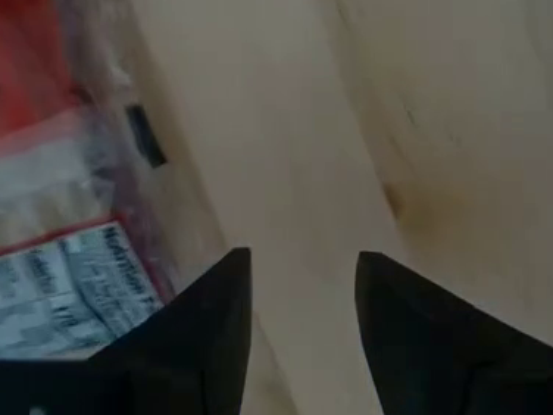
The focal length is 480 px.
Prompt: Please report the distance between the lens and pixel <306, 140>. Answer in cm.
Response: 13.0 centimeters

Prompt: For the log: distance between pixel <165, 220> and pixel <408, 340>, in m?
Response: 0.081 meters

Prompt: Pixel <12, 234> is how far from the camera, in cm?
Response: 13.2 centimeters

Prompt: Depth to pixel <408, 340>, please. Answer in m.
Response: 0.077 meters

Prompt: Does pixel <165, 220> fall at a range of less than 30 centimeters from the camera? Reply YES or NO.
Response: YES

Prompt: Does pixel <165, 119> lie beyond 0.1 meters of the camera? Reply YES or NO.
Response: YES

